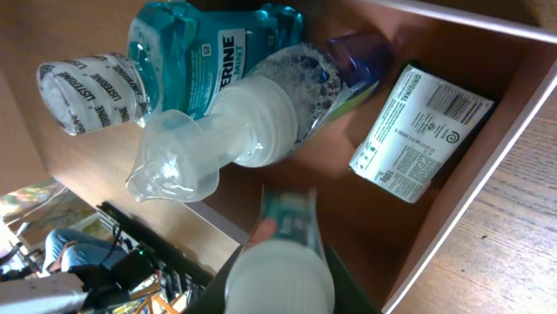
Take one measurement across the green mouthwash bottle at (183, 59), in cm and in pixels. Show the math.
True size ≈ 15.2 cm
Edges: (37, 79), (291, 45)
Size in pixels = sqrt((291 - 37)^2 + (79 - 45)^2) = 256 px
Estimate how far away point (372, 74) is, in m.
0.175
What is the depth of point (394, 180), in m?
0.204
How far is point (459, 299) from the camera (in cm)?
24.4
